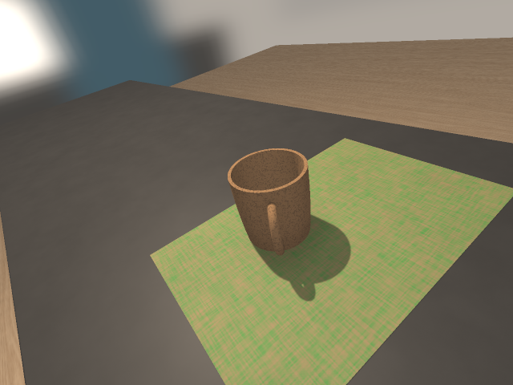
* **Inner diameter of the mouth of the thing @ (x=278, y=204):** 8 centimetres
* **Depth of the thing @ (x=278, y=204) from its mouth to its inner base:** 9 centimetres
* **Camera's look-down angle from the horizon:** 35°
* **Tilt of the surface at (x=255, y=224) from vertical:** 3°
